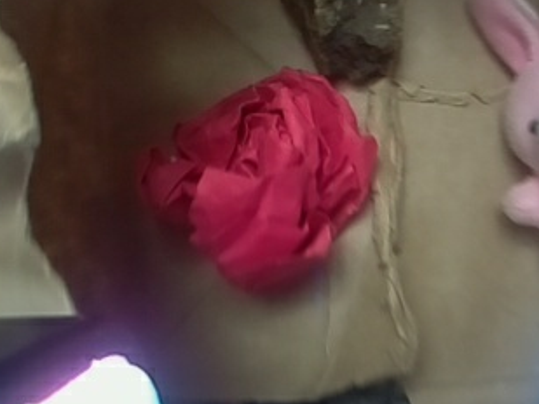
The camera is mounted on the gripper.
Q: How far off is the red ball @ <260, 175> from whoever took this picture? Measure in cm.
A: 13.2 cm from the camera.
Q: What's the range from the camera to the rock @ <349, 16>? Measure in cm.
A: 15.0 cm or so.
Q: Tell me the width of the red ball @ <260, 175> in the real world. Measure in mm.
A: Around 55 mm, I'd say.
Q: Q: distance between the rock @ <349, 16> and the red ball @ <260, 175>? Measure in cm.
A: It's about 4.9 cm.
